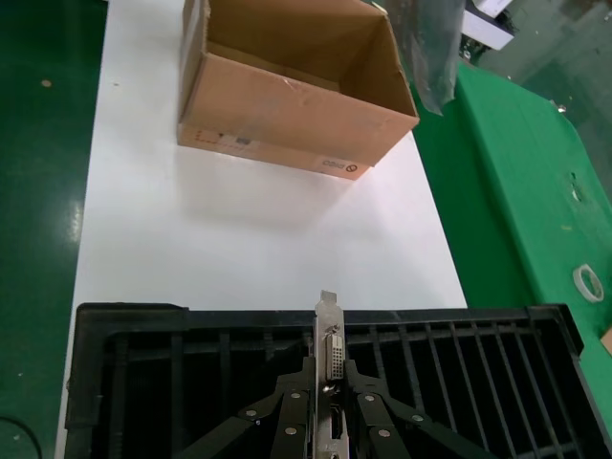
As for the point at (142, 81) and the point at (49, 191), the farther away is the point at (49, 191).
The z-distance from the camera to the point at (310, 157) is 58.3 cm.
Checking the point at (512, 387) against the point at (73, 132), the farther from the camera turns out to be the point at (73, 132).
The distance from the camera to the point at (135, 212) is 45.9 cm.
The Euclidean distance from the point at (73, 132) to the point at (135, 212) measures 98.3 cm.
